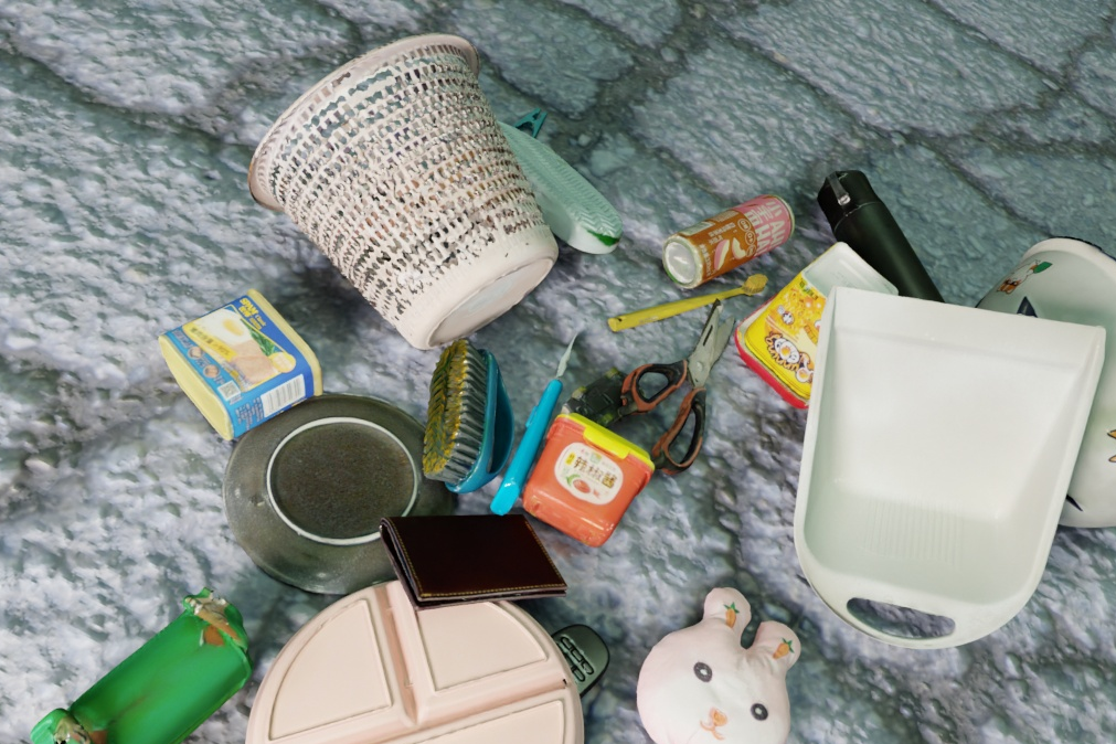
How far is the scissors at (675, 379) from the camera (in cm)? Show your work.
Edge pixels: (717, 301), (672, 474)
Actual span across the view ~ 16.6 cm
Span in the image = sqrt((717 - 672)**2 + (474 - 301)**2) = 179 px
Focal length ~ 1010 px
Distance = focal length * actual span / span in the image = 1010 * 16.6 / 179 = 93.7 cm
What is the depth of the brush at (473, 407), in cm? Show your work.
Edge pixels: (478, 348), (460, 494)
Actual span across the view ~ 12.2 cm
Span in the image = sqrt((478 - 460)**2 + (494 - 348)**2) = 147 px
Distance = focal length * actual span / span in the image = 1010 * 12.2 / 147 = 83.8 cm
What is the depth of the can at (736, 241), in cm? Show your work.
Edge pixels: (666, 270), (791, 209)
Actual span across the view ~ 14.3 cm
Span in the image = sqrt((791 - 666)**2 + (270 - 209)**2) = 139 px
Distance = focal length * actual span / span in the image = 1010 * 14.3 / 139 = 103.9 cm
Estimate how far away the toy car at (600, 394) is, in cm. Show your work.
Edge pixels: (564, 406), (630, 405)
Actual span across the view ~ 5.8 cm
Span in the image = sqrt((630 - 564)**2 + (406 - 405)**2) = 66 px
Distance = focal length * actual span / span in the image = 1010 * 5.8 / 66 = 88.8 cm
